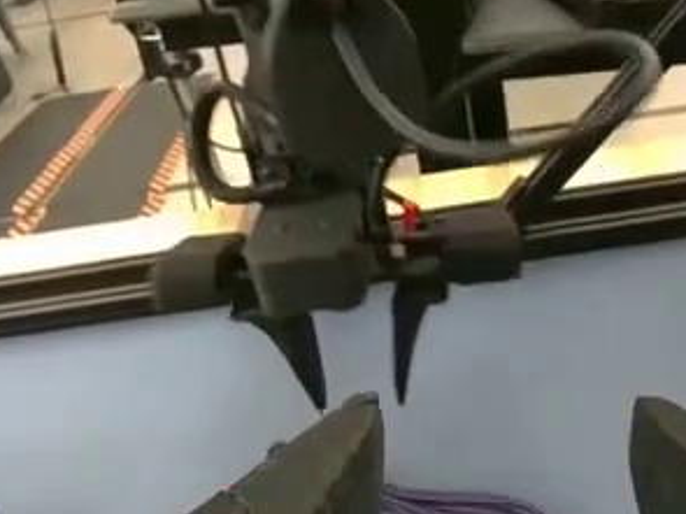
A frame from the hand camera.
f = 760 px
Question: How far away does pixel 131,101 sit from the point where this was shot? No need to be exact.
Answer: 390 centimeters

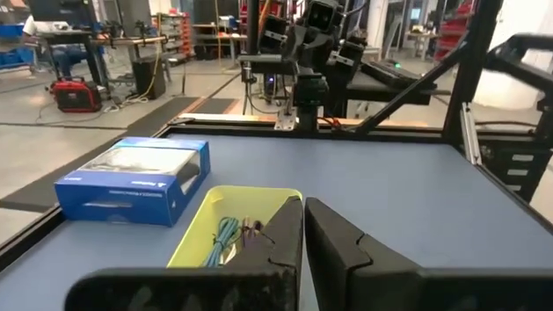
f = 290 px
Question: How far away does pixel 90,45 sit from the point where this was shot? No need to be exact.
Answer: 376 centimeters

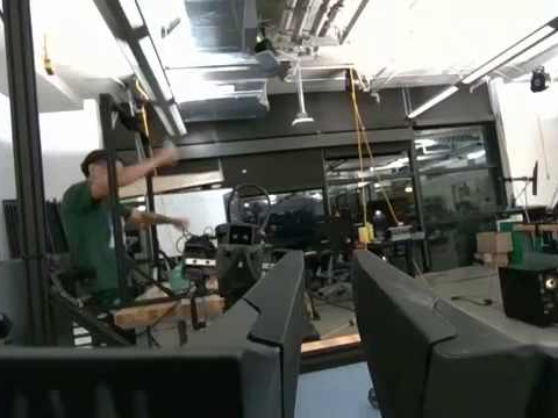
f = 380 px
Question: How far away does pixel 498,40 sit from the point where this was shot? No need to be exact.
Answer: 382 centimeters

